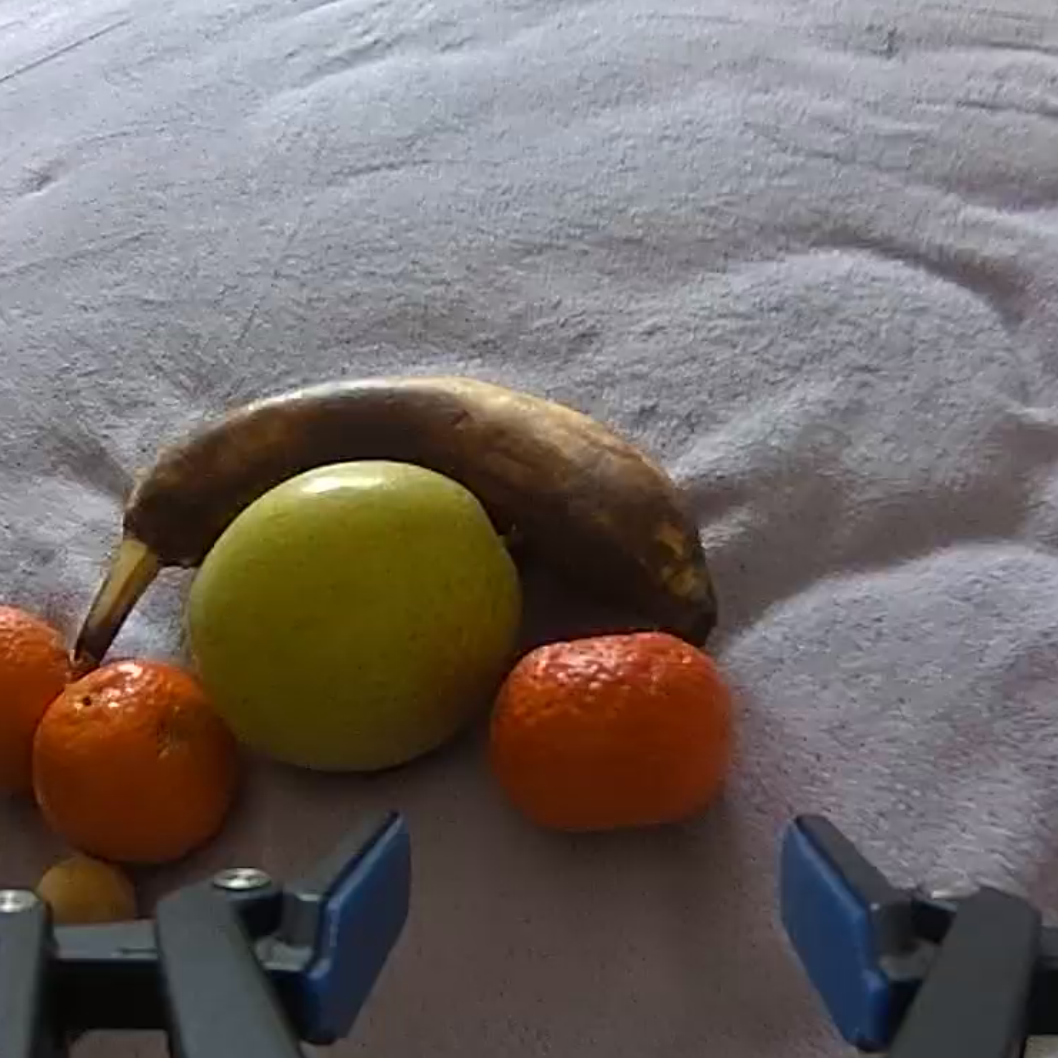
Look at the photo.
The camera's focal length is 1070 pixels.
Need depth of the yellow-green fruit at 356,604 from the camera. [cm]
20.5 cm from the camera.
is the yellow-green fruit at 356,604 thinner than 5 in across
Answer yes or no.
Yes
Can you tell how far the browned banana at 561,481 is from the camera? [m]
That's 0.226 m.
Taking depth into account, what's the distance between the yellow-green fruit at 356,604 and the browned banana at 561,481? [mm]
I get 51 mm.
